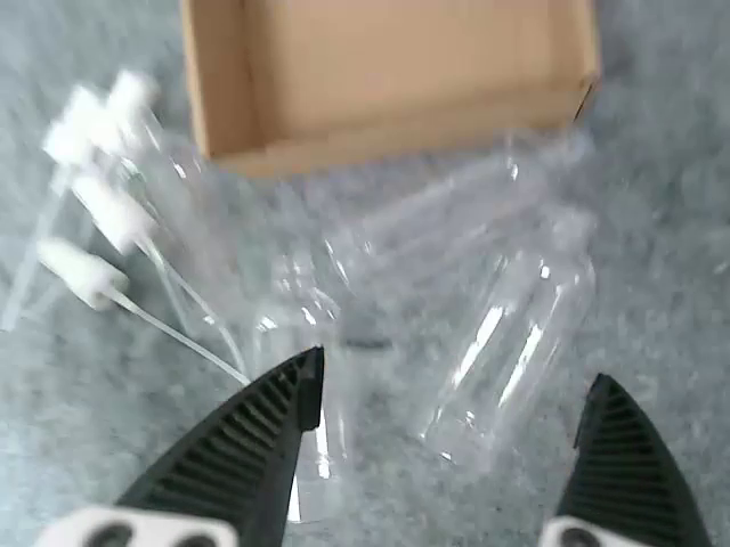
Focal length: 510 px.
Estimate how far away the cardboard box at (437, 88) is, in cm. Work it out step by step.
Real span: about 16.5 cm
Opposite edges: (188, 88), (592, 88)
Span in the image = 592 - 188 = 404 px
Depth = focal length * real span / span in the image = 510 * 16.5 / 404 = 20.8 cm
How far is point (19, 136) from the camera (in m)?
0.31
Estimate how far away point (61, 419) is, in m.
0.29
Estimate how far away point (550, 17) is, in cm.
23.5
